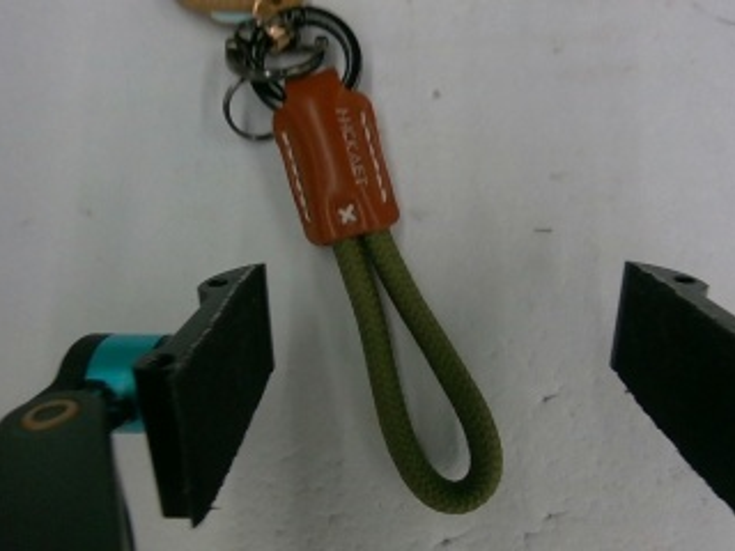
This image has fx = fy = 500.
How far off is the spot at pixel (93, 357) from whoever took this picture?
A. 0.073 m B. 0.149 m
A. 0.073 m
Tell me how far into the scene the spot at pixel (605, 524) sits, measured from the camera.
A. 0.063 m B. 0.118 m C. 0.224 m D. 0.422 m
B. 0.118 m
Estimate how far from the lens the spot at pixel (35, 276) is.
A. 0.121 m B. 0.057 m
A. 0.121 m
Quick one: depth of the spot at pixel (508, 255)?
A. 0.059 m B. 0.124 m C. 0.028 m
B. 0.124 m
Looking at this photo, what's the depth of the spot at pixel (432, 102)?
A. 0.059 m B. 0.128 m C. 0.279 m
B. 0.128 m
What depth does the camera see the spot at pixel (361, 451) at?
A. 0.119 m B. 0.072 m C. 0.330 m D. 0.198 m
A. 0.119 m
